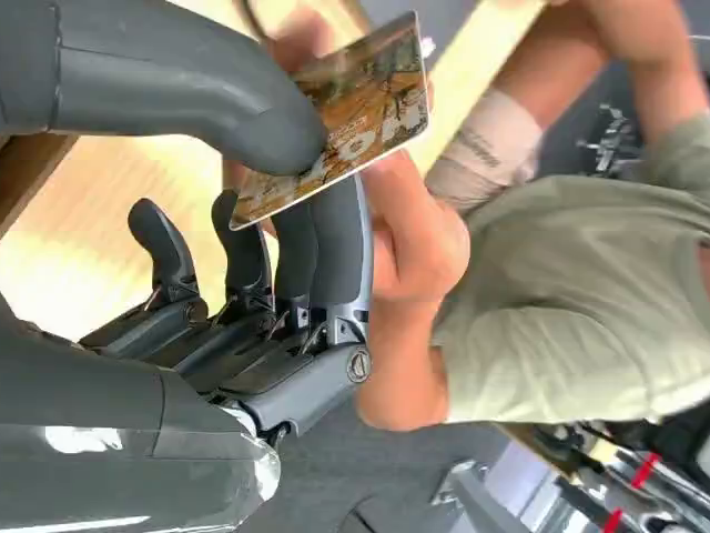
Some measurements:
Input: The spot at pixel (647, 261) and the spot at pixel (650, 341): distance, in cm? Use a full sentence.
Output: Measured in 3D, the distance from the spot at pixel (647, 261) to the spot at pixel (650, 341) is 9.1 centimeters.
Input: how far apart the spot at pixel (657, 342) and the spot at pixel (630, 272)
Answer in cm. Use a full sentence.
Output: Measured point to point, the spot at pixel (657, 342) and the spot at pixel (630, 272) are 7.9 centimeters apart.
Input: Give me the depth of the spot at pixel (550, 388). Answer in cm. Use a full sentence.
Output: The range from the camera to the spot at pixel (550, 388) is 48.2 centimeters.
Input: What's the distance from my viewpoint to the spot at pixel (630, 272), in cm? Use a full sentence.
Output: The z-distance from the camera to the spot at pixel (630, 272) is 52.1 centimeters.
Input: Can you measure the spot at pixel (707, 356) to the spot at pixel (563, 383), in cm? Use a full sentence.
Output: The estimated distance from the spot at pixel (563, 383) to the spot at pixel (707, 356) is 15.8 centimeters.
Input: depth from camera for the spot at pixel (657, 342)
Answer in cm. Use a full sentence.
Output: Relative to the camera, the spot at pixel (657, 342) sits at a depth of 49.3 centimeters.
